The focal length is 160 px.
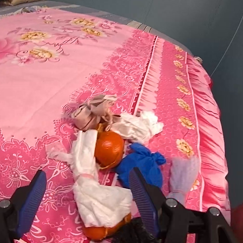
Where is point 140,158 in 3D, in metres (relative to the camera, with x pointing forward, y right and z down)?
(0.238, 0.030, 0.055)

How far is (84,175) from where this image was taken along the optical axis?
0.607ft

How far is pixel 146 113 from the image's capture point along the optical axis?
34.1 centimetres

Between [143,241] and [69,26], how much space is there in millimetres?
793

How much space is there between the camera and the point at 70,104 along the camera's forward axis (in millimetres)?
296

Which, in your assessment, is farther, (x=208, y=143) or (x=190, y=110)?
(x=190, y=110)

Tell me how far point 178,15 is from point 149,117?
1.47 metres

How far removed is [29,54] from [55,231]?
44.9 centimetres

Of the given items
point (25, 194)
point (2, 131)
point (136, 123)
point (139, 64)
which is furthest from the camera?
point (139, 64)

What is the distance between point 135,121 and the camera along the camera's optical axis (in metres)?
0.29

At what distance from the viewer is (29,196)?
0.07 meters

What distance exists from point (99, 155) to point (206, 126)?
0.37m

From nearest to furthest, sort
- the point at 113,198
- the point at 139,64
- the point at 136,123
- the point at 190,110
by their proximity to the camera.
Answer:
1. the point at 113,198
2. the point at 136,123
3. the point at 190,110
4. the point at 139,64

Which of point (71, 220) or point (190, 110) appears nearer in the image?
point (71, 220)

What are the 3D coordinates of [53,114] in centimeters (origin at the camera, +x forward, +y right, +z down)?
(26.5, -11.9, -1.3)

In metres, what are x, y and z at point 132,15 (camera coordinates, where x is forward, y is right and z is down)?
(1.368, 0.164, -1.080)

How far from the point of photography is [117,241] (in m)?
0.13

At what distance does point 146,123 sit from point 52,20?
0.76 metres

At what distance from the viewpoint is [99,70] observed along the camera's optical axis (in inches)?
16.66

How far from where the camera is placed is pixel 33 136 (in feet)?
0.72

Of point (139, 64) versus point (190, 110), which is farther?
point (139, 64)

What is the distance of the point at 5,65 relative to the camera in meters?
0.31

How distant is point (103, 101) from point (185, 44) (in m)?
1.55
